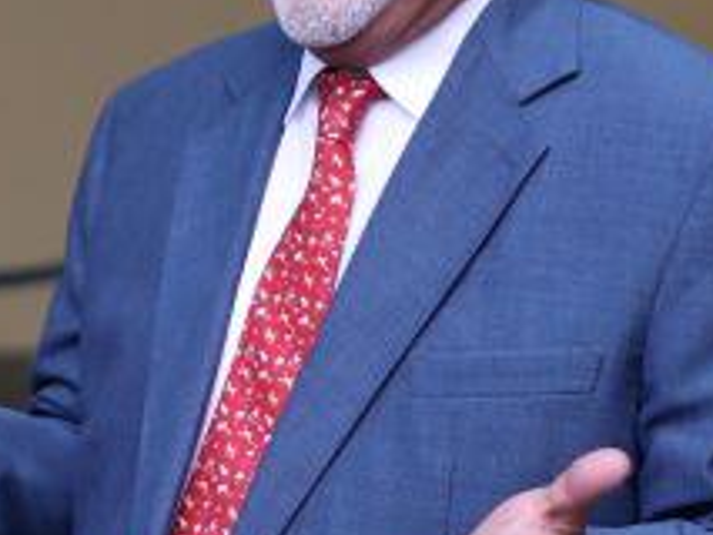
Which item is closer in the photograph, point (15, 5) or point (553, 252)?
point (553, 252)

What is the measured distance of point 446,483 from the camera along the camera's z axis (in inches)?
76.7

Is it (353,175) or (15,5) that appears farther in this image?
(15,5)

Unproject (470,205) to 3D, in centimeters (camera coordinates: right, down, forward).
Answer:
(8, -4, 200)

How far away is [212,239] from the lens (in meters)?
2.12

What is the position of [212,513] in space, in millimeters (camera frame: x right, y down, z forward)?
(-98, 167, 2055)

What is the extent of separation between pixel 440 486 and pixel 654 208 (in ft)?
0.75

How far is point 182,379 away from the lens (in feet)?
6.81

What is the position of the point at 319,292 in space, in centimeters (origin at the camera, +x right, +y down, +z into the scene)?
(-3, 2, 206)

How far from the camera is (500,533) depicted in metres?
1.68

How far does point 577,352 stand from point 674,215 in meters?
0.11

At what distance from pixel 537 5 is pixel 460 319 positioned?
27 cm

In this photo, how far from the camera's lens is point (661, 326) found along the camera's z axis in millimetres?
1945

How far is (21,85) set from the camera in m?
9.14

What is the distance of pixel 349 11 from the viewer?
204 centimetres

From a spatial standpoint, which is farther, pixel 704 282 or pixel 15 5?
pixel 15 5

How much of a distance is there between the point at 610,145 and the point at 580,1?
161mm

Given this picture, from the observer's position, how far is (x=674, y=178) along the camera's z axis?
198 centimetres

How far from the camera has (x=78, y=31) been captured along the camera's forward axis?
9.06 metres

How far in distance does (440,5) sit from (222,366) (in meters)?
0.30

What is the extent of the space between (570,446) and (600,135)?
221mm
